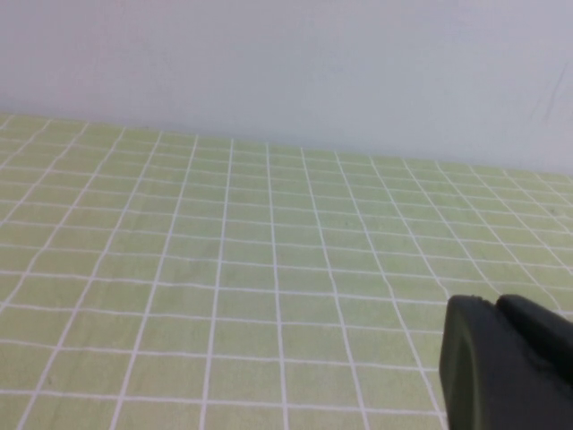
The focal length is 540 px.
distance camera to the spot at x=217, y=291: 472 mm
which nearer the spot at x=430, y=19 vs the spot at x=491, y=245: The spot at x=491, y=245
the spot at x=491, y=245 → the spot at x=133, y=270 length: 376 mm
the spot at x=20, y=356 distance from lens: 380 mm
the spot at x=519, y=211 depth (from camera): 681 mm
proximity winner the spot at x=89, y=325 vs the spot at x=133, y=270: The spot at x=89, y=325
